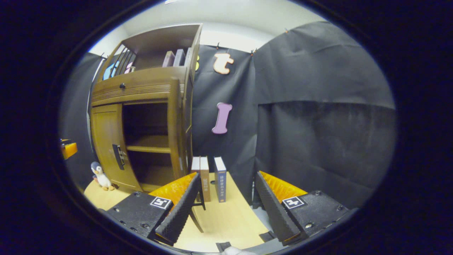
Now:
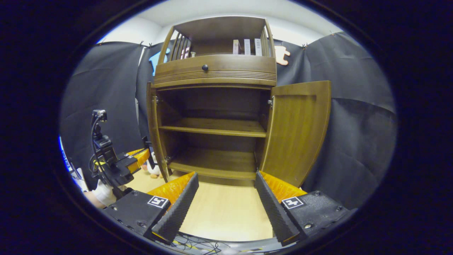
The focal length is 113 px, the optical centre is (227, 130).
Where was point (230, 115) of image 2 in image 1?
[162, 130]
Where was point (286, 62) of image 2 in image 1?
[227, 70]
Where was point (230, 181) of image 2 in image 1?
hidden
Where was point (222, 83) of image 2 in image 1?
[134, 100]
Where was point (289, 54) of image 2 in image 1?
[233, 61]
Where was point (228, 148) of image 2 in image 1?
[164, 163]
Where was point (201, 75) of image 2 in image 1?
[120, 93]
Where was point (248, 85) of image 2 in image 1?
[155, 99]
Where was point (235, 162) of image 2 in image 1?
[169, 178]
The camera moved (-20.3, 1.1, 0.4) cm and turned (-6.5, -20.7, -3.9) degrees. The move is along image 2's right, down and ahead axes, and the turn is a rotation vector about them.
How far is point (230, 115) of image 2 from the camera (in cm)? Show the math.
Same point in image 1: (162, 130)
Lens distortion: too large to triangulate
Depth by eye: about 80.8 cm
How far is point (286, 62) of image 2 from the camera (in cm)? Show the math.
Same point in image 1: (227, 70)
Lens distortion: too large to triangulate
Depth by eye: about 80.1 cm
